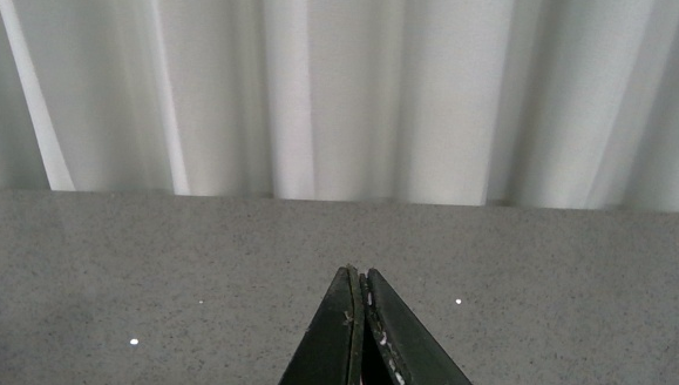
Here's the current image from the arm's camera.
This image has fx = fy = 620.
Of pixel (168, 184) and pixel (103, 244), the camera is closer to pixel (103, 244).
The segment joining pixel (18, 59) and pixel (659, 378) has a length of 25.9 inches.
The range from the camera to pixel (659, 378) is 16.9 inches.
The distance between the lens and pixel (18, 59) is 22.6 inches.
